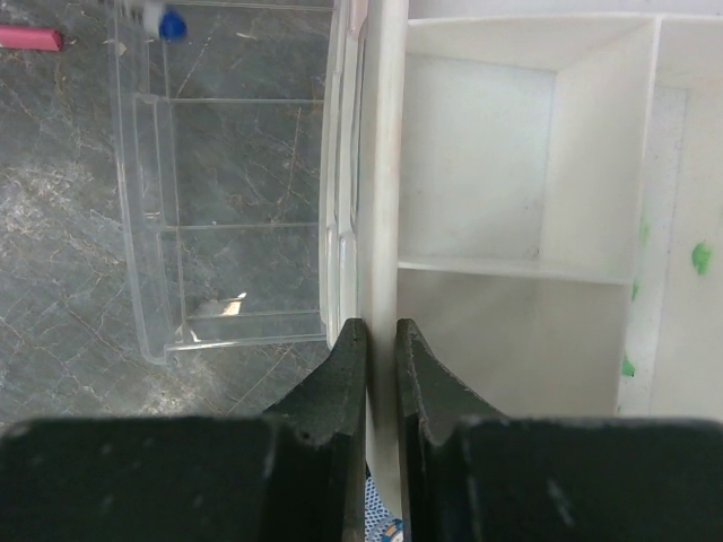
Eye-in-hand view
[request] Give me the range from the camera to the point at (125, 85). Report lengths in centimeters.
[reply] Estimated at 32.0cm.
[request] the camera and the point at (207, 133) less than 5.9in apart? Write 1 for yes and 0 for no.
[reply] 0
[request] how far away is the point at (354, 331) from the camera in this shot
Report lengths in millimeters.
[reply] Somewhere near 127mm.
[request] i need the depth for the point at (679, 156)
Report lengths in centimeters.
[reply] 24.4cm from the camera.
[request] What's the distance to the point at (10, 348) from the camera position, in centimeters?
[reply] About 32.8cm.
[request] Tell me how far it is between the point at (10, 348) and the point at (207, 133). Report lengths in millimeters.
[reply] About 189mm, straight-line.
